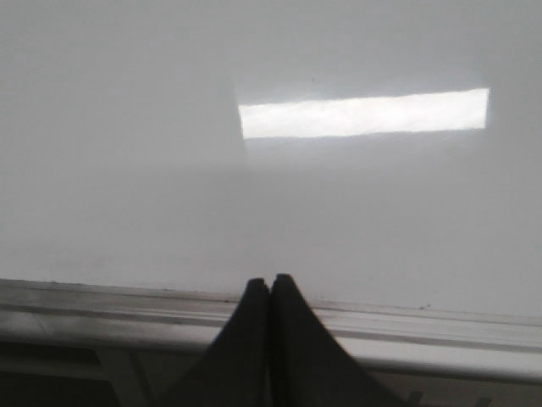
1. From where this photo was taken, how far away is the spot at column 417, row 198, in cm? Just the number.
16.6
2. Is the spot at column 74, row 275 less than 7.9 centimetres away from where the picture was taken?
No
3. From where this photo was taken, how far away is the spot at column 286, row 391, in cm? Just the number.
7.1
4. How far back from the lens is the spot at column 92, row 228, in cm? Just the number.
17.5
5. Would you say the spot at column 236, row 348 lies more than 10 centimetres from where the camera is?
No
